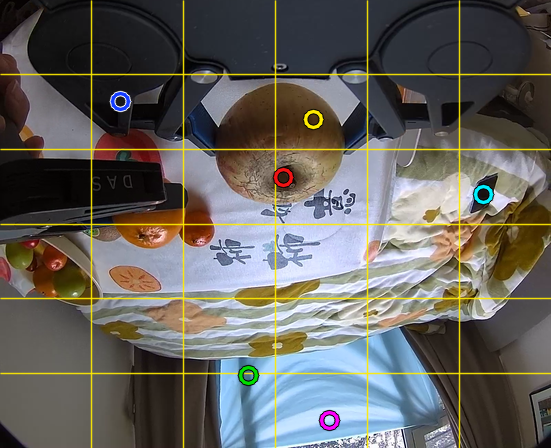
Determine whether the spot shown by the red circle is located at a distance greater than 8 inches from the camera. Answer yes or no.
no
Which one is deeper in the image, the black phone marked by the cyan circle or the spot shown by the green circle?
the spot shown by the green circle
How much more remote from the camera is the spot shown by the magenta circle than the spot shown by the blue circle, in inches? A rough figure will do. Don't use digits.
forty inches
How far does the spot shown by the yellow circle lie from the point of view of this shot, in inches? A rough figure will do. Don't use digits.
four inches
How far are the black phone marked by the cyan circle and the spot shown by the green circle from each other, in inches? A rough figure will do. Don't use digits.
sixty-one inches
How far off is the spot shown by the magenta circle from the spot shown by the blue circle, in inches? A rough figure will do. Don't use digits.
sixty-five inches
